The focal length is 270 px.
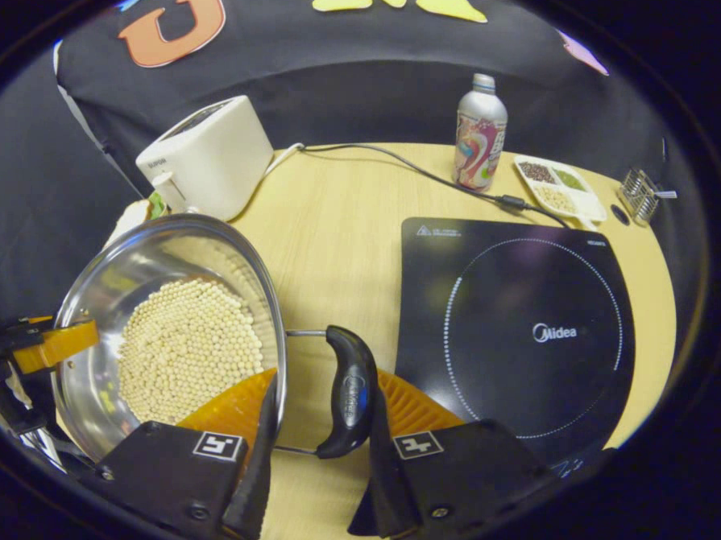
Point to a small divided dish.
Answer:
(555, 189)

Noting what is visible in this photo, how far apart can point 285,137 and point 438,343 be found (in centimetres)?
62.0

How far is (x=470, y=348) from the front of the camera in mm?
181

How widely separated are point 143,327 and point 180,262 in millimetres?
92

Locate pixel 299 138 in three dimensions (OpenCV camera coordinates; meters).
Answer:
(-0.138, -0.370, 0.561)

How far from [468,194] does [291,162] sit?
34.6 cm

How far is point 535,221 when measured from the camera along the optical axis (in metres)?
0.312

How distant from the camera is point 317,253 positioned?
1.071ft

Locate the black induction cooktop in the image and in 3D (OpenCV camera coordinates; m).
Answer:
(516,329), at (0.131, 0.054, 0.183)

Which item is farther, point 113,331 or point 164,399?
point 113,331

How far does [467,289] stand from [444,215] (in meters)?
0.166

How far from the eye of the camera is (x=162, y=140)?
28.3 cm

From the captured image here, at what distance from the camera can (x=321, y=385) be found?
233 millimetres

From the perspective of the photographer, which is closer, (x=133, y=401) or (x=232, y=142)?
(x=133, y=401)

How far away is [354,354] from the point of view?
0.121 metres

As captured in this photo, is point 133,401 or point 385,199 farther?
point 385,199

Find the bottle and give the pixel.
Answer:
(479,132)

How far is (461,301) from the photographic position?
20.4 centimetres

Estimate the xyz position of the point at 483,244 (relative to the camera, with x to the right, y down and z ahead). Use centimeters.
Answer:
(12.1, -2.8, 23.5)

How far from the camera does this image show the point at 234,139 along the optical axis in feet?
1.129
